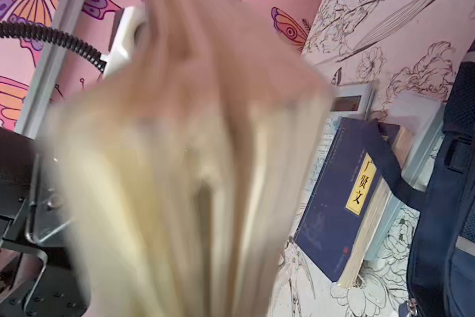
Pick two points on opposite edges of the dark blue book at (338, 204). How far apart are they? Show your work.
Physical size ≈ 15.7 cm
Edge pixels: (315, 264), (363, 144)
Size in pixels = √((363 - 315)² + (264 - 144)²) = 129 px
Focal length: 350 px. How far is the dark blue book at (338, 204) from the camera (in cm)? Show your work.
Depth = focal length × physical size / size in pixels = 350 × 15.7 / 129 = 42.6 cm
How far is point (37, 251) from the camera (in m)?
0.256
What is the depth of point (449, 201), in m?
0.326
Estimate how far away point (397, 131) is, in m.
0.398
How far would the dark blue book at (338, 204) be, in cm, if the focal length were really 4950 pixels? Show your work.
Depth = focal length × physical size / size in pixels = 4950 × 15.7 / 129 = 602.4 cm
